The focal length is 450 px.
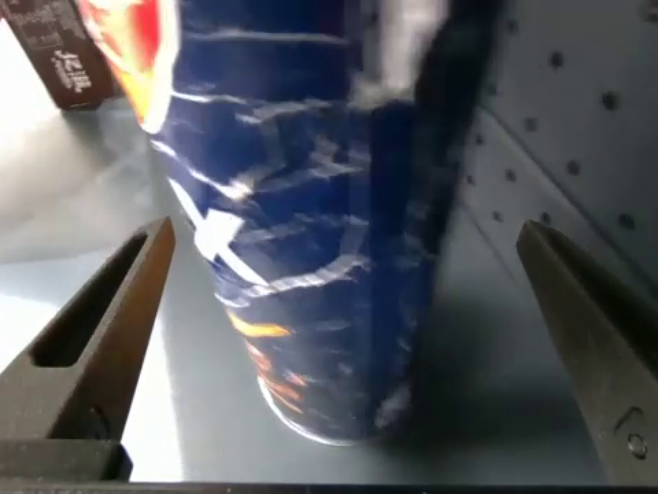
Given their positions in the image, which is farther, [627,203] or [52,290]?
[52,290]

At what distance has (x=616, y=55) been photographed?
0.124m

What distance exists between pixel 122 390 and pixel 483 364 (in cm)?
15.4

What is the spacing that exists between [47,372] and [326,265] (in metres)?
0.050

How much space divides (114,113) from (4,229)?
4.30 inches

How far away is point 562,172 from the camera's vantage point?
15.8cm

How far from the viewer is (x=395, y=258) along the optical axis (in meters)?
0.076

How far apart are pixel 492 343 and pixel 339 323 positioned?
135mm

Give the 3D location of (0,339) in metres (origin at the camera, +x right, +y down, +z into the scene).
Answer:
(-0.157, 0.044, 0.208)

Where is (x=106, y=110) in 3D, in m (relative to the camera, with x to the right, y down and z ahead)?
(-0.159, -0.097, 0.314)

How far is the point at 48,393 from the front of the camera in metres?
0.069

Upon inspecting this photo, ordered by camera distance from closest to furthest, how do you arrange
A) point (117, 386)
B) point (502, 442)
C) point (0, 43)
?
1. point (117, 386)
2. point (502, 442)
3. point (0, 43)

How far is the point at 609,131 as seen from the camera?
0.135 metres

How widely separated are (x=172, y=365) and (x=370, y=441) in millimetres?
94

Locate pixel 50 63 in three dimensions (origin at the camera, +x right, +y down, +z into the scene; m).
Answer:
(-0.187, -0.123, 0.293)

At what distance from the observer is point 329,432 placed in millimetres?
161

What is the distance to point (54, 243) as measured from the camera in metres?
0.244

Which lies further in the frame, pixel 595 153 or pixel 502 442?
pixel 502 442

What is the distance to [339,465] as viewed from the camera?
175 mm

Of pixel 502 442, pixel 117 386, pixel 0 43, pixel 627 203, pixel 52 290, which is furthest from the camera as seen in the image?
pixel 0 43

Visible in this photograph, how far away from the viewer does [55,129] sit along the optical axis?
0.305m

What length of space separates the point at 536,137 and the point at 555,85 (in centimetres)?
2.2

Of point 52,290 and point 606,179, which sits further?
point 52,290
